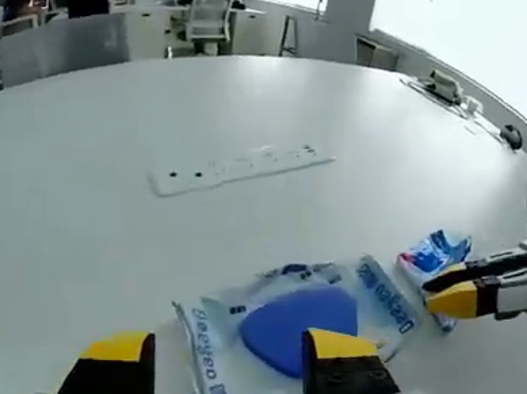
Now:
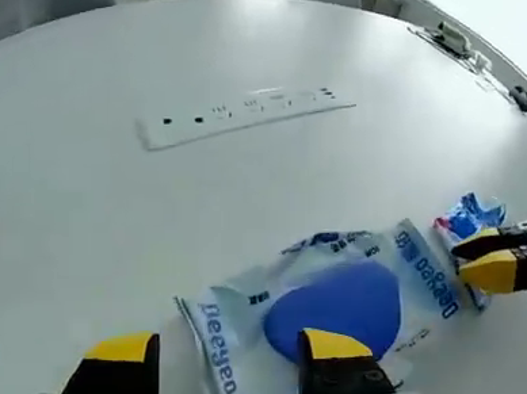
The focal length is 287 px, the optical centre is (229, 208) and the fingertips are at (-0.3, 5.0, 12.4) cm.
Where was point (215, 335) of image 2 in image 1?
[202, 333]
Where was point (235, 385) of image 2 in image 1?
[215, 373]
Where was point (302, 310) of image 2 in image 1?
[271, 322]
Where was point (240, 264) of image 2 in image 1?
[220, 283]
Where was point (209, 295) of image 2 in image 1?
[199, 303]
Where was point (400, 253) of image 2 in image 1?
[360, 281]
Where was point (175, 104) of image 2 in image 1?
[179, 158]
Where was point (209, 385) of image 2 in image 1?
[194, 370]
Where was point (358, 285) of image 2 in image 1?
[320, 305]
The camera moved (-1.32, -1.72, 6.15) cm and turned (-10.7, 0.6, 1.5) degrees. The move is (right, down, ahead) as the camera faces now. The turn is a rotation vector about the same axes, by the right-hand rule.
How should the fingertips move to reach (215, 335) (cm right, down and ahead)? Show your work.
Same point in image 1: (202, 333)
Lens distortion: small
Without the rotation = (202, 333) rotated by (10.7, -0.6, -1.5) degrees = (203, 274)
Shift in y = 274 - 335 = -61 px
Pixels from centre = 274 - 208 = 66 px
Depth = (focal length * move down - pixels from centre * move ahead) / shift = (287 * (-1.72) - 66 * 6.15) / (-61) = (-493.64 - 405.9) / (-61) = -899.54 / (-61) = 14.7 cm
Right of the camera ~ -0.8 cm
Down from the camera ~ 7.0 cm
From the fingertips = (right, down, depth) - fingertips = (-0.8, 7.0, 14.7) - (-0.3, 5.0, 12.4) = (-0.5, 2.0, 2.3) cm
Would the fingertips close on that exact spot? no
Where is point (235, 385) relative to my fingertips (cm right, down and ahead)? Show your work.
Same point in image 1: (215, 373)
Lens distortion: noticeable, but triangulation still works here
Without the rotation = (215, 373) rotated by (10.7, -0.6, -1.5) degrees = (217, 308)
Shift in y = 308 - 385 = -77 px
Pixels from centre = 308 - 208 = 100 px
Depth = (focal length * move down - pixels from centre * move ahead) / shift = (287 * (-1.72) - 100 * 6.15) / (-77) = (-493.64 - 615) / (-77) = -1108.64 / (-77) = 14.4 cm
Right of the camera ~ 0.4 cm
Down from the camera ~ 10.3 cm
From the fingertips = (right, down, depth) - fingertips = (0.4, 10.3, 14.4) - (-0.3, 5.0, 12.4) = (0.7, 5.3, 2.0) cm
Would the fingertips close on that exact spot? no
